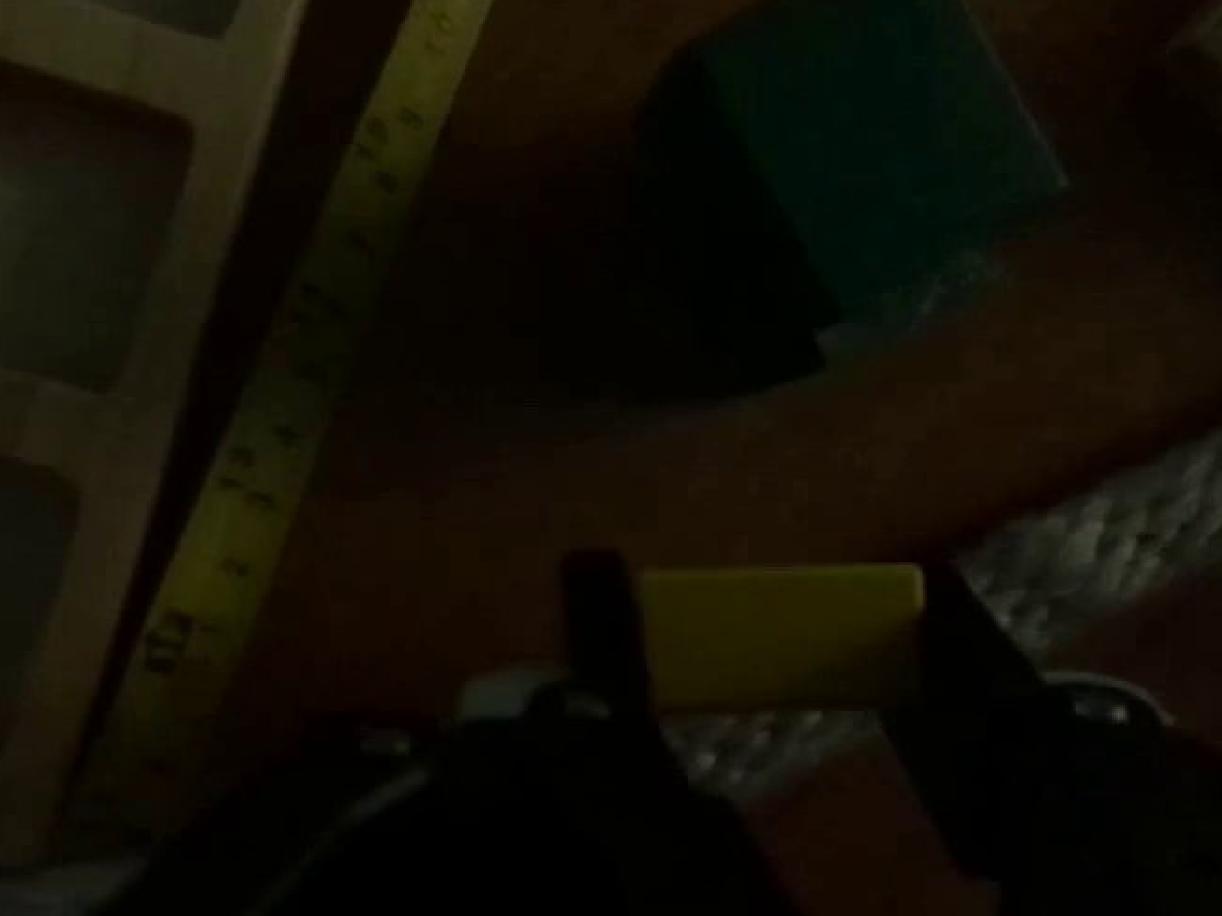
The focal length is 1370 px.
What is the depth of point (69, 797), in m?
0.185
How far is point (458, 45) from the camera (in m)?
0.203
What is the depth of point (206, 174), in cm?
18.7
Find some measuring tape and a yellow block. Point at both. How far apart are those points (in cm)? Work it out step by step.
Measuring tape: at (140, 771), depth ≈ 19.0 cm
Yellow block: at (762, 637), depth ≈ 15.3 cm
Difference in the image plane ≈ 8.3 cm
Depth difference = 19.0 − 15.3 = 3.7 cm
Distance = √(difference in the image plane² + depth difference²) = √(8.3² + 3.7²) = 9.1 cm
